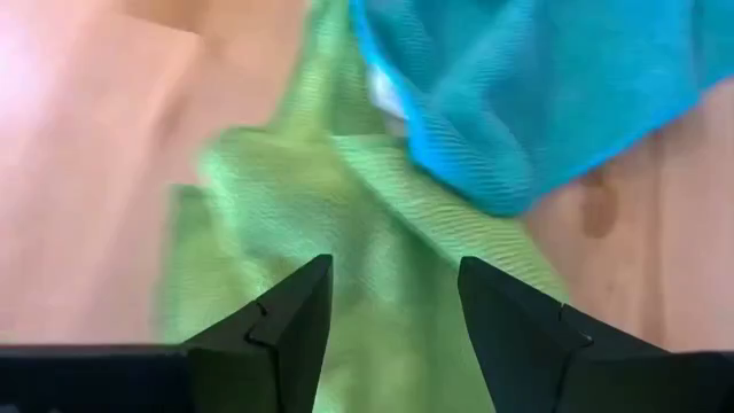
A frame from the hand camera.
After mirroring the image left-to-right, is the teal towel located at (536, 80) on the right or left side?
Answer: left
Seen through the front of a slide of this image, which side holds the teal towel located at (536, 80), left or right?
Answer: right
